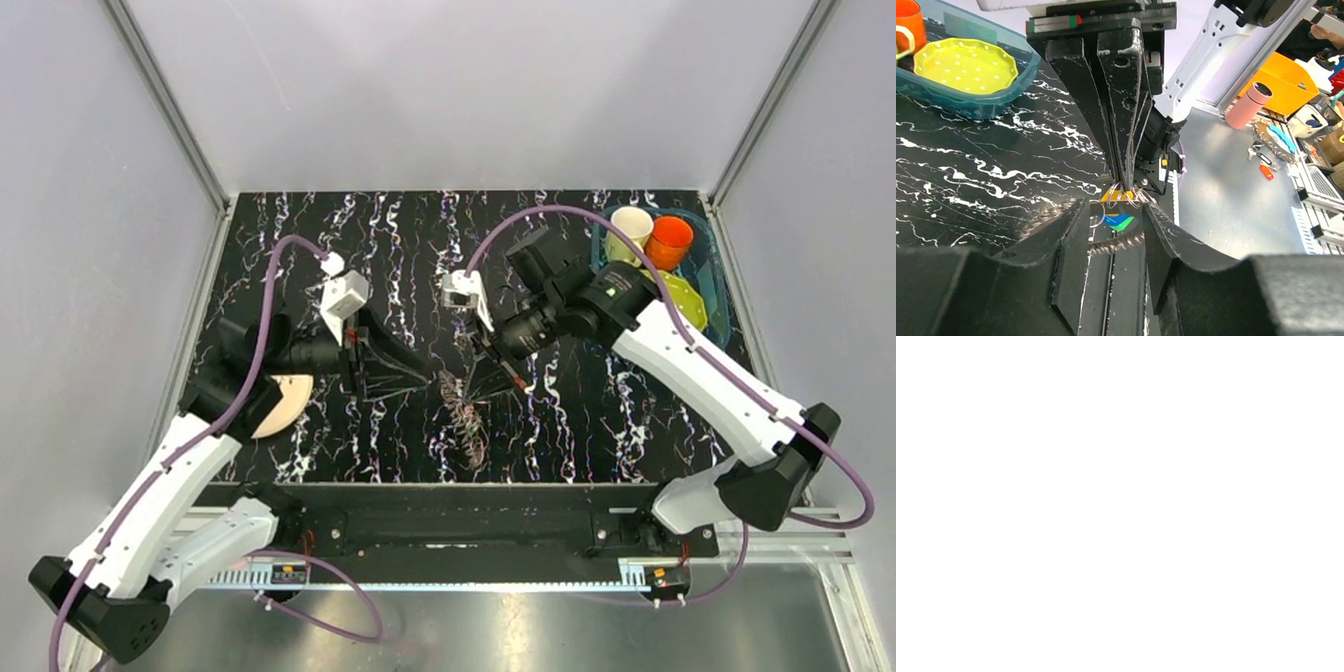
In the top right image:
gap between jaw tips and the keys at pixel (1119, 213)? (in centimeters)
=> 7.0 centimeters
